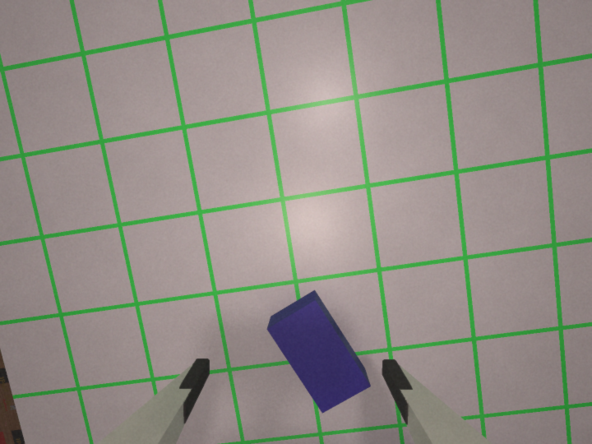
side offset from the gripper to the block: 0.6 inches right
TCP delta to the spot at <144, 187>: 4.0 inches left / 3.6 inches up / 2.3 inches forward
the spot at <450, 273> vertical alignment error from the gripper's centerline, hand camera: 1.3 inches up
lateral correction for the spot at <450, 273>: right
sideways alignment to the spot at <443, 352>: 4.0 inches right
fingertips to the block along approach axis: 1.4 inches
